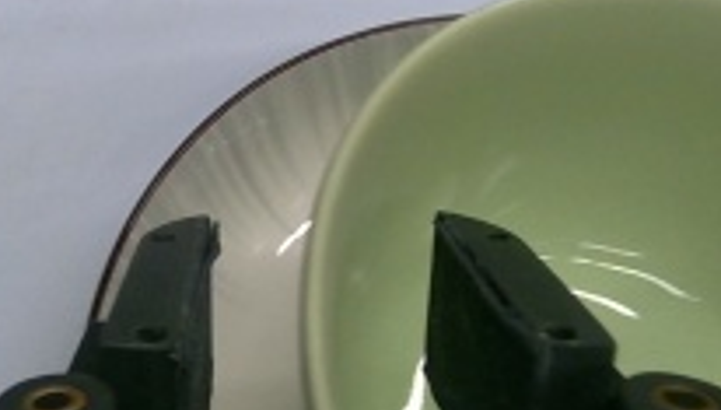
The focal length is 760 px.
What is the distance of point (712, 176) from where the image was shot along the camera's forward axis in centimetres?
14.9

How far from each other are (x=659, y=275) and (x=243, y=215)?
0.266 feet

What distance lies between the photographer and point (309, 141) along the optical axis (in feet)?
0.546

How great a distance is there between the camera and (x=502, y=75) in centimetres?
12.5

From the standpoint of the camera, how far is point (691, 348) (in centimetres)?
15.1

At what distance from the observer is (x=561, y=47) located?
5.18 inches

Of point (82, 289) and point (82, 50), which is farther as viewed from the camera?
point (82, 50)

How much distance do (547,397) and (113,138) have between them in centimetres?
13.5

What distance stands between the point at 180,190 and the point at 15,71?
72 mm

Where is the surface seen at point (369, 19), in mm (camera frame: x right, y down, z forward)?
(2, -52, 216)

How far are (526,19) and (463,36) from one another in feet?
0.047

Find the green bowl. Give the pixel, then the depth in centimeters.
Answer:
[694,271], 15.0 centimeters

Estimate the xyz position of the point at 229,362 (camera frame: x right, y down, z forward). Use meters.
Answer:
(-0.026, 0.031, 0.149)

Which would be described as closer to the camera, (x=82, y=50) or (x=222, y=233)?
(x=222, y=233)

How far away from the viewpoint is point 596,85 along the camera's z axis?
0.139 m

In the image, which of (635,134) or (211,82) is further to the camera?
(211,82)

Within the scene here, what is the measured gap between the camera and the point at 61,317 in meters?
0.153

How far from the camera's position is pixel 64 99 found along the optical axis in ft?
0.595
